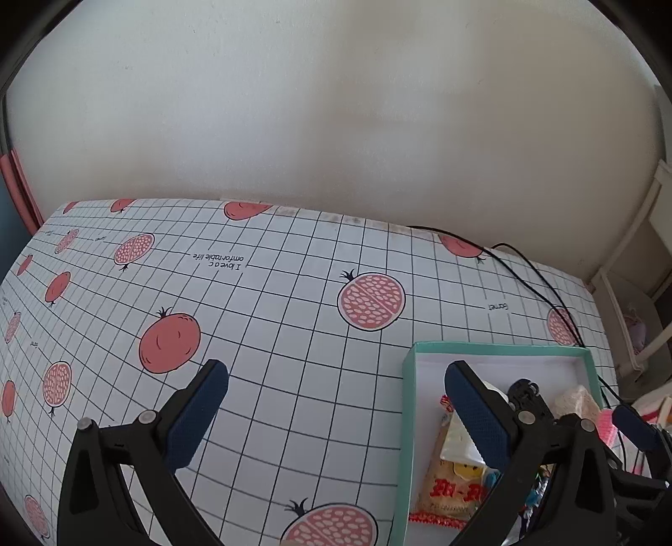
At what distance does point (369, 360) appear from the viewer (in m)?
0.21

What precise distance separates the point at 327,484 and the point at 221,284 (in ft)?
0.68

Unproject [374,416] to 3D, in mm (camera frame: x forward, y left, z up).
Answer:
(176, -30, -97)

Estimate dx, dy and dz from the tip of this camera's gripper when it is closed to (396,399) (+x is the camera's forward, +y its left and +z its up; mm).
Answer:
(55, -49, -52)

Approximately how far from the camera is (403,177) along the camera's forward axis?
0.34 metres

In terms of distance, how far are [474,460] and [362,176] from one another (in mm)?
359

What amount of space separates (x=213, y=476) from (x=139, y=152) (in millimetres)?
558

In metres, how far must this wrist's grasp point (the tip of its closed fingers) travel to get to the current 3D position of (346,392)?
0.07

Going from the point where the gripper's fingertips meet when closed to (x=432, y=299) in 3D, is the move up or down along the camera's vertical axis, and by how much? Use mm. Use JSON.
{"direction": "up", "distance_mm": 24}

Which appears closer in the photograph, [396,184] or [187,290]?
[187,290]

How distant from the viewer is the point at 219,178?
0.39 m

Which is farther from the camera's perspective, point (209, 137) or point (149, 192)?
point (149, 192)

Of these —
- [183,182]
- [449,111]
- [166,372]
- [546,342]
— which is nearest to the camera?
[166,372]

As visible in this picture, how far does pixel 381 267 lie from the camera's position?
27.2 centimetres

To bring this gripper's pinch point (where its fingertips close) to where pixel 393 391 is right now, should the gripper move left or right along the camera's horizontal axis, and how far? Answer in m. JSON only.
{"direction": "right", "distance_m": 0.046}

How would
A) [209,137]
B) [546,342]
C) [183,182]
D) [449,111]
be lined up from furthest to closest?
1. [183,182]
2. [209,137]
3. [449,111]
4. [546,342]

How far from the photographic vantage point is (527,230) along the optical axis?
331 millimetres

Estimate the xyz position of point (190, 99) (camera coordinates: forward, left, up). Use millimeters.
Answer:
(275, 229, 299)

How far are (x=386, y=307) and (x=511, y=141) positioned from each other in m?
0.29

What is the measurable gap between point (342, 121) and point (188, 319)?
30.1 centimetres

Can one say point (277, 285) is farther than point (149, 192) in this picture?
No

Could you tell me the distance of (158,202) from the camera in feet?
1.12

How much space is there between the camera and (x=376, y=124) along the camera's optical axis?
284 mm

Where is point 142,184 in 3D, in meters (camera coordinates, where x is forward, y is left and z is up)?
(0.409, 0.419, 0.227)

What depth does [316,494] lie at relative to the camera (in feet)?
0.45

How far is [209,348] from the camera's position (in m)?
0.20

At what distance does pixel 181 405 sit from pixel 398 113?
0.35 m
